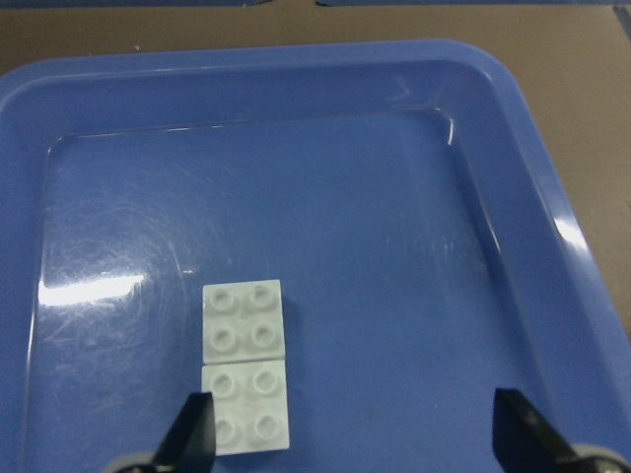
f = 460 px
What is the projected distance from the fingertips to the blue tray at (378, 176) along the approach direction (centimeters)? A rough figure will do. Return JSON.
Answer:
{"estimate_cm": 9}
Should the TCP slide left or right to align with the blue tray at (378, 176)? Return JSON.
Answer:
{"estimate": "right"}
